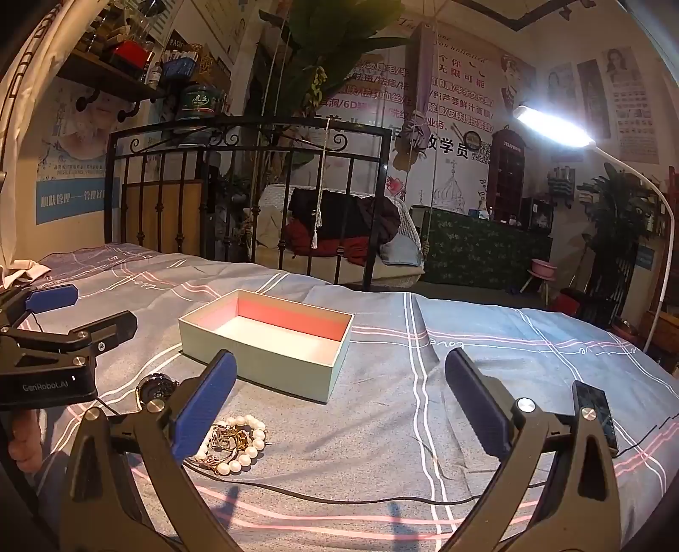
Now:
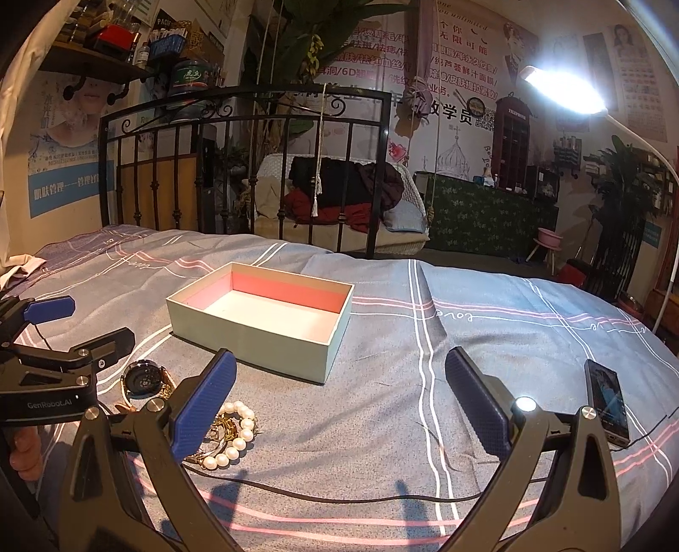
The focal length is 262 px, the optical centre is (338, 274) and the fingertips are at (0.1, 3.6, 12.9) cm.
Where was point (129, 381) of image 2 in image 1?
[143, 394]
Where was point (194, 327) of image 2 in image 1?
[203, 346]
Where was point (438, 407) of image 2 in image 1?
[431, 424]
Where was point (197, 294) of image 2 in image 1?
[206, 317]
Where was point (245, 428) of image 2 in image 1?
[257, 437]
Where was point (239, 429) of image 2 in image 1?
[250, 440]
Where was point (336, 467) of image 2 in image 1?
[341, 473]
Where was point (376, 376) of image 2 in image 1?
[375, 397]
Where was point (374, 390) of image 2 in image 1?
[373, 408]
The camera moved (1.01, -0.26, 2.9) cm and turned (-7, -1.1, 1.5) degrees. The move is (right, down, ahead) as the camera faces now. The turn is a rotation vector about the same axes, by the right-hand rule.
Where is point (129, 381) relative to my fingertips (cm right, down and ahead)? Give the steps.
Same point in image 1: (143, 394)
Lens distortion: too large to triangulate
Estimated depth: about 15.9 cm
Right of the camera: about -18.2 cm
Down from the camera: about 9.3 cm
From the fingertips = (right, down, depth) - fingertips = (-18.2, 9.3, 15.9) - (0.1, 3.6, 12.9) = (-18.3, 5.7, 3.0) cm
If I closed now, would that point be between the fingertips? no
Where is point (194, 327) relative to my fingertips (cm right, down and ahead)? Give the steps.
Same point in image 1: (203, 346)
Lens distortion: too large to triangulate
Estimated depth: about 25.6 cm
Right of the camera: about -16.1 cm
Down from the camera: about 5.8 cm
From the fingertips = (right, down, depth) - fingertips = (-16.1, 5.8, 25.6) - (0.1, 3.6, 12.9) = (-16.2, 2.2, 12.7) cm
If I closed now, would that point be between the fingertips? no
